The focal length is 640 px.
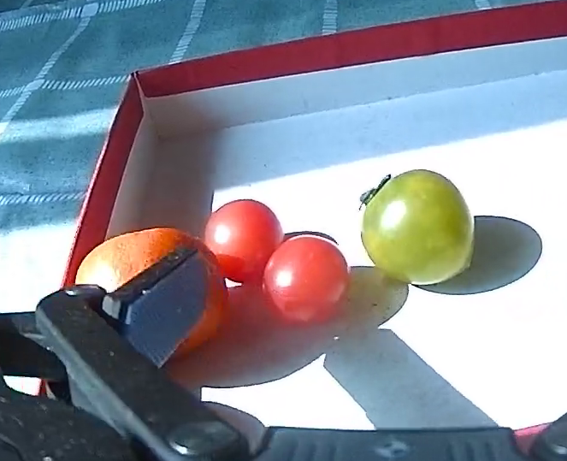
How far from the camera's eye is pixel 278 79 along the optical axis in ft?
0.89

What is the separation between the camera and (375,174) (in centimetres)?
24.2

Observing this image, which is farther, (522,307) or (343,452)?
(522,307)

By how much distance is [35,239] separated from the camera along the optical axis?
252 mm

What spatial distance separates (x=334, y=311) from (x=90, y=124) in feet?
0.60

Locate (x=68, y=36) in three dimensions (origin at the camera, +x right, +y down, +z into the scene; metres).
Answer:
(-0.152, -0.126, 0.410)

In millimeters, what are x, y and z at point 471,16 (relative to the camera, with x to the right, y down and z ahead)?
(82, -93, 258)

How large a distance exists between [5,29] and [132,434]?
45.3cm

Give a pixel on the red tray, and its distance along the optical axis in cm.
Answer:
[408, 45], 26.5 cm

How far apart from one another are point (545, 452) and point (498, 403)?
0.360 ft

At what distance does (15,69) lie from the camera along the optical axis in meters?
0.39

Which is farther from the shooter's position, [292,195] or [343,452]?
[292,195]

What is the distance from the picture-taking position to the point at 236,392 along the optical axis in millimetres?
184

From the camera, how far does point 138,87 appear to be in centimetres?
27.0

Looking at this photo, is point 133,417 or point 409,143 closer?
point 133,417

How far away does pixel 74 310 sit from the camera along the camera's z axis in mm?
102

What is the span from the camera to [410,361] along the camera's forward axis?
0.590 ft

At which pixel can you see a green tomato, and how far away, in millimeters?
(416, 239), 188 millimeters

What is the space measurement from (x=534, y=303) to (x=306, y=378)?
0.237 ft
